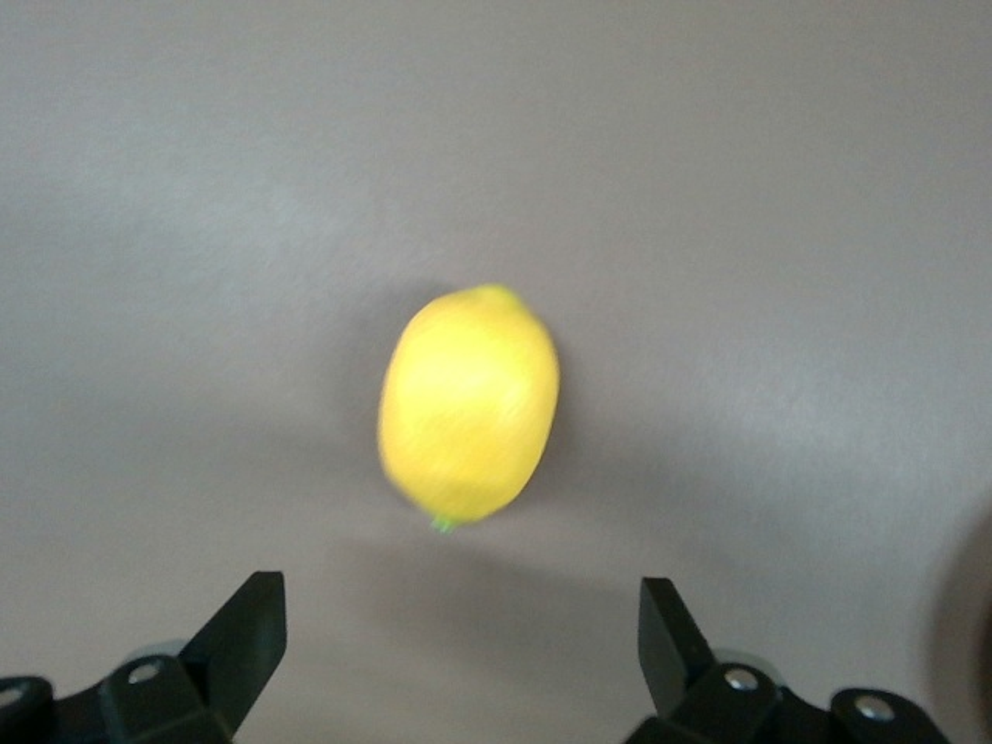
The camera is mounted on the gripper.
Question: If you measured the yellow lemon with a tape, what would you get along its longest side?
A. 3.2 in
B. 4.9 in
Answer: A.

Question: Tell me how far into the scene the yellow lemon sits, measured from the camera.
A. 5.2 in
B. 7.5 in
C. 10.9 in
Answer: B.

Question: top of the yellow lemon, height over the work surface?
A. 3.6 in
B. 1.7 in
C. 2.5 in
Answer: C.

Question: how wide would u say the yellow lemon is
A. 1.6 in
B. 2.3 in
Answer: B.

